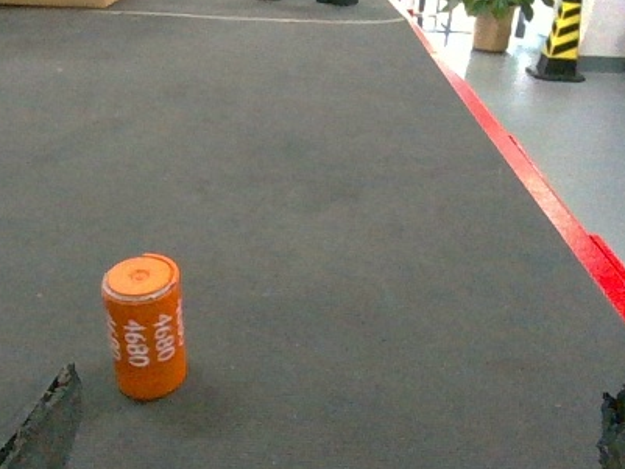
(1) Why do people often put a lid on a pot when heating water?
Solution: A lid keeps the heat in, so the water boils sooner.
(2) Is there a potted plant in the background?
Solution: Yes, there is.
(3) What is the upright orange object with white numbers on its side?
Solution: A cylinder that looks like a battery cell
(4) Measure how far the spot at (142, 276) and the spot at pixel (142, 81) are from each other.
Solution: ~58.0 centimetres
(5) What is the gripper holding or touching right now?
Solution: The gripper isn't holding or touching any object.
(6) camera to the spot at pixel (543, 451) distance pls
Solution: Depth: 35.5 centimetres.
